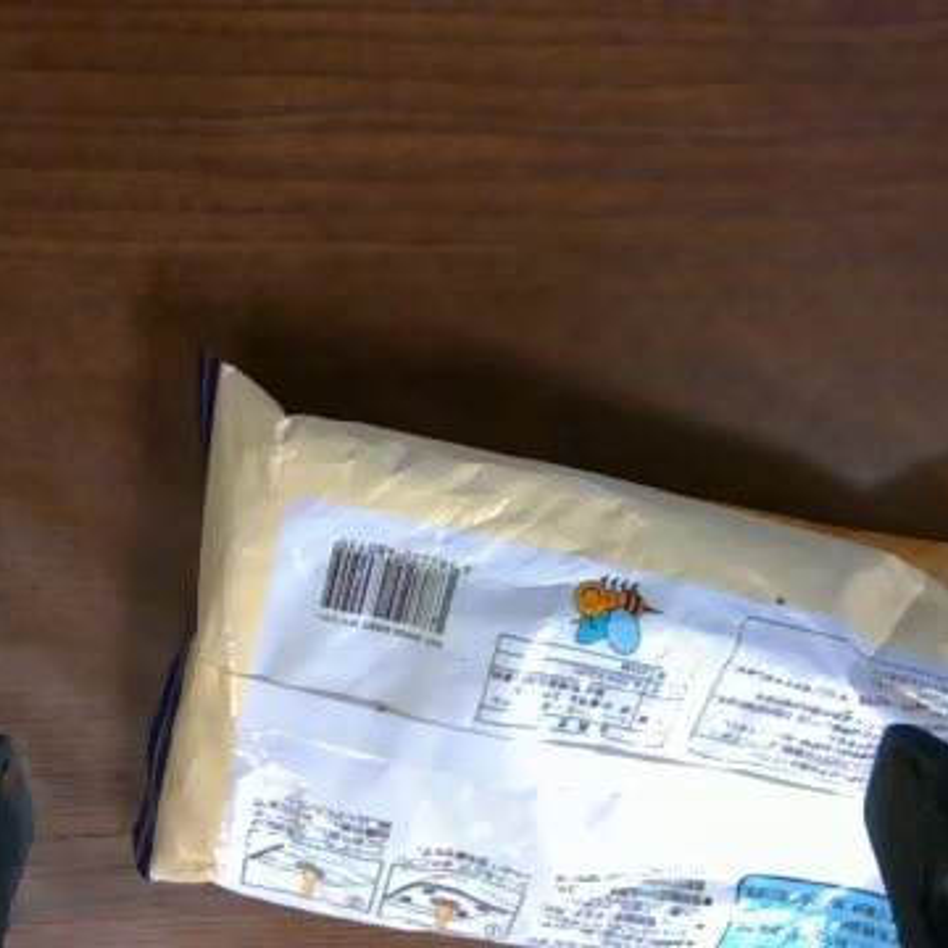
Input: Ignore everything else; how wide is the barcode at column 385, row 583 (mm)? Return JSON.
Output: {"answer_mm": 14}
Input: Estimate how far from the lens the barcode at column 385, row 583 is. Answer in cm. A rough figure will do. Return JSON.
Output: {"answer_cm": 16}
